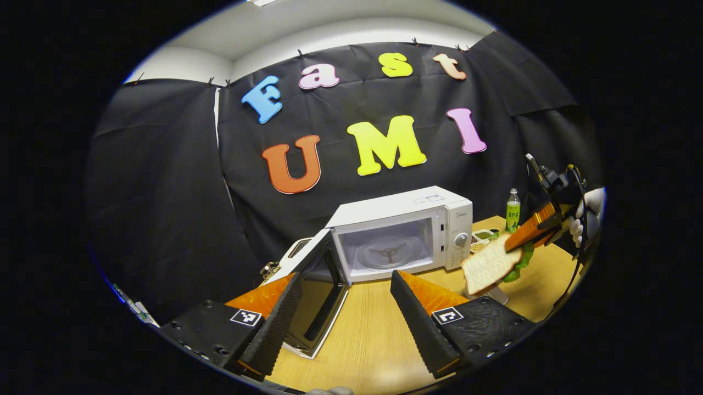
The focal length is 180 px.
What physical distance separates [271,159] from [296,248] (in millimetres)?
560

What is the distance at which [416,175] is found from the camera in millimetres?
845

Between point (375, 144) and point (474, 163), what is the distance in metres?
0.572

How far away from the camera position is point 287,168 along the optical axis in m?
0.847

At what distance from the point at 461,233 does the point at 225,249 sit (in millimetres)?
1051

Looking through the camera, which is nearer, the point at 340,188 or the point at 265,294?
the point at 265,294

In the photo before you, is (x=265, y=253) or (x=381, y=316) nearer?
(x=381, y=316)

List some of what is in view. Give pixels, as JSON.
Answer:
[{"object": "sandwich", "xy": [489, 263]}]

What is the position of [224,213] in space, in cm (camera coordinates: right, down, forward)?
(-68.0, 8.2, 78.6)

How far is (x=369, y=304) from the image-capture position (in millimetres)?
418

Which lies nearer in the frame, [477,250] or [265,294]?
[265,294]

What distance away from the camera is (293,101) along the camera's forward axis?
2.597 ft

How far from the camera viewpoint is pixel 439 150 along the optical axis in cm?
80.6

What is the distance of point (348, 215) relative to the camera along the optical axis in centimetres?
54.5

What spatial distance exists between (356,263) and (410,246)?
0.214 m

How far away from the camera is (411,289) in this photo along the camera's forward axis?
10.2cm

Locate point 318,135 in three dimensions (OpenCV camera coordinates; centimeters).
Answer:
(-15.7, -37.1, 82.9)

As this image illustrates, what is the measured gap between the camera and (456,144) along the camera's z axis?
2.558ft
